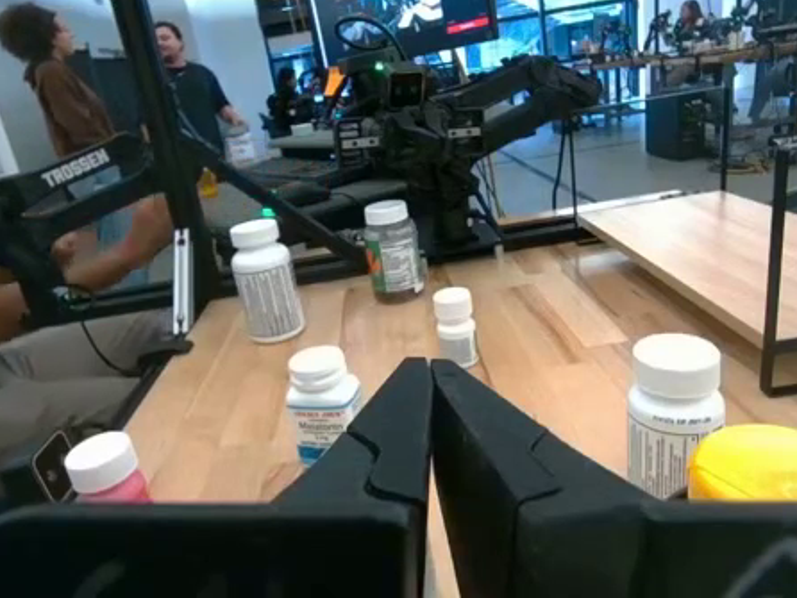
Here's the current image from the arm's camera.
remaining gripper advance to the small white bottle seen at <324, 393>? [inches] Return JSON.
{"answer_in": 9.5}
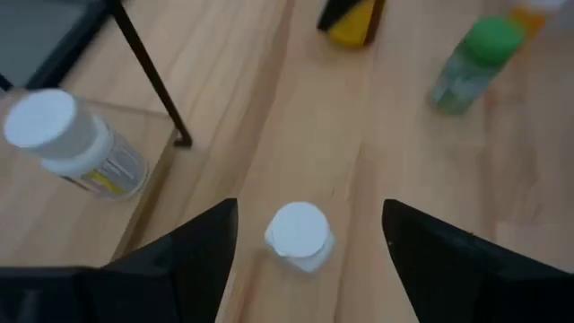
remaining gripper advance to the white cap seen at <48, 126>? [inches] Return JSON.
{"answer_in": 2.9}
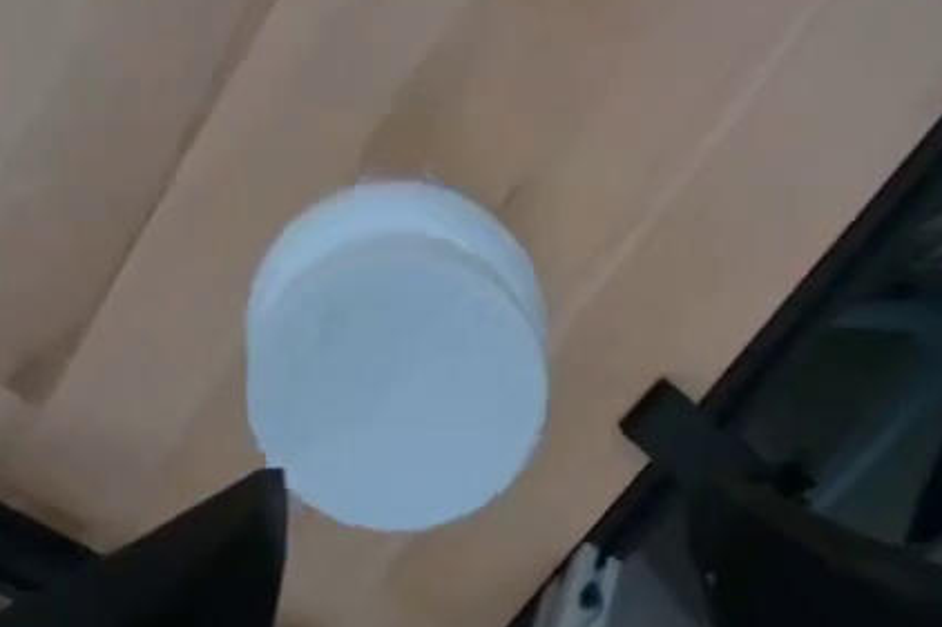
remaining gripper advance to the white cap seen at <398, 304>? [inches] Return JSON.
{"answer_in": 1.1}
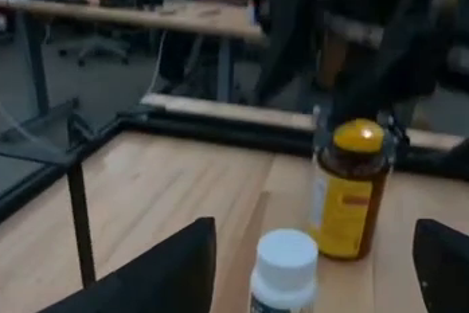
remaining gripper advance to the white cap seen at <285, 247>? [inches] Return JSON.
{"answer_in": 6.9}
